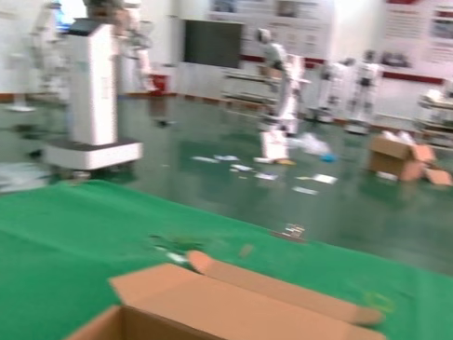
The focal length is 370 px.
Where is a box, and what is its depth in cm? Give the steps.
Pixel: (404, 160)
Opposite edges: (371, 153), (424, 165)
Apparent size = sqrt((424 - 371)**2 + (165 - 153)**2) = 54 px
Actual size ~ 58.5 cm
Distance = focal length * actual size / apparent size = 370 * 58.5 / 54 = 400.8 cm
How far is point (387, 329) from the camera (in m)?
0.497
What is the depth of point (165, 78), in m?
6.391
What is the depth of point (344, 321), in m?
0.496
